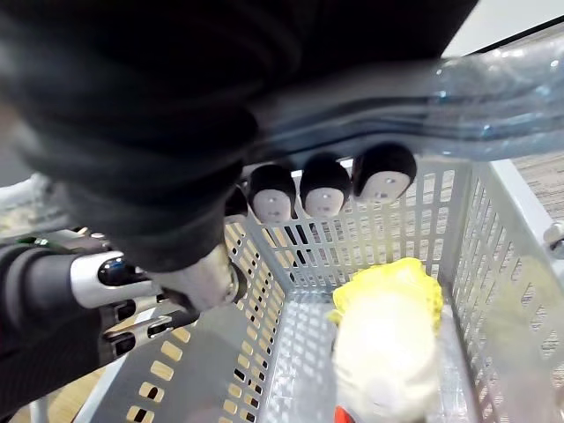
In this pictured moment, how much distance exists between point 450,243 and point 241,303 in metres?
0.24

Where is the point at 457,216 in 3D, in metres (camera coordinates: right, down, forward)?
(0.174, -0.005, 0.253)

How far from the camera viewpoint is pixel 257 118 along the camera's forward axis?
0.243 ft

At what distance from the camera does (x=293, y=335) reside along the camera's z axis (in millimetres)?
363

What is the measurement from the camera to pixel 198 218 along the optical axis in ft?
0.21

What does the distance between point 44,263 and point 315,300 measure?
1.062 ft

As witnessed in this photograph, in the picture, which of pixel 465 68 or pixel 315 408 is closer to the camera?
pixel 465 68

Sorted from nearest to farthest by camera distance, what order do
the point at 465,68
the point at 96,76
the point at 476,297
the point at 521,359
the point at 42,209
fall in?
the point at 96,76 → the point at 465,68 → the point at 42,209 → the point at 521,359 → the point at 476,297

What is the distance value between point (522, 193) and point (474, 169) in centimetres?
5.9

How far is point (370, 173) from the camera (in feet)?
0.27

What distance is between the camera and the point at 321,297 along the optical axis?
0.39 metres

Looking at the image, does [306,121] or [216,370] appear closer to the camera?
[306,121]

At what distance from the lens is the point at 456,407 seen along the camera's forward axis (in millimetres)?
255

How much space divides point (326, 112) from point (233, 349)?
0.930 ft

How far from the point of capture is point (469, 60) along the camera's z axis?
0.07 meters

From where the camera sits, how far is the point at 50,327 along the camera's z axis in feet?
0.43

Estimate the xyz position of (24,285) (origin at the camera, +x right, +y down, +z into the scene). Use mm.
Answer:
(-117, 30, 123)

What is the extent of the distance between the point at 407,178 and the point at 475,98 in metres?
0.03

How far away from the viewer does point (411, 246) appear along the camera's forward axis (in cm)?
29.4

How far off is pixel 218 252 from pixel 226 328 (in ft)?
0.78

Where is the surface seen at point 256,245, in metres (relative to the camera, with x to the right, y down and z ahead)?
(-0.025, 0.032, 0.346)

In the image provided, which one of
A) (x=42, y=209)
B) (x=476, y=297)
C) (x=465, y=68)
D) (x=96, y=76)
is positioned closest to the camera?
(x=96, y=76)

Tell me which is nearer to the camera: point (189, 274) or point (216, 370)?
point (189, 274)
